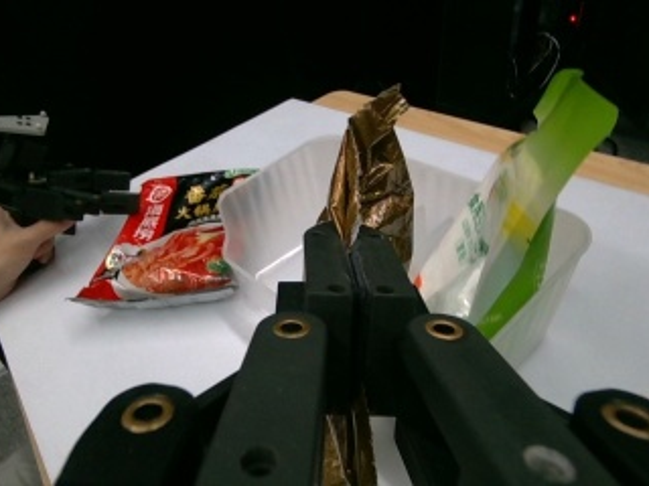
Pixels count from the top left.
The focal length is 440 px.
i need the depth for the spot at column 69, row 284 Roughly 43.6 cm from the viewpoint.
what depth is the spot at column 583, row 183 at Approximately 42.9 cm.
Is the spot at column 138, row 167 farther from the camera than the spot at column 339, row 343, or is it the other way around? The spot at column 138, row 167, I'd say.
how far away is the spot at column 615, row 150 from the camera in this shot The depth is 157.7 cm.
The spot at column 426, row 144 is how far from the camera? Around 52.9 cm.
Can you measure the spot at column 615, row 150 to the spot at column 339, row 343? They're about 183.6 cm apart.
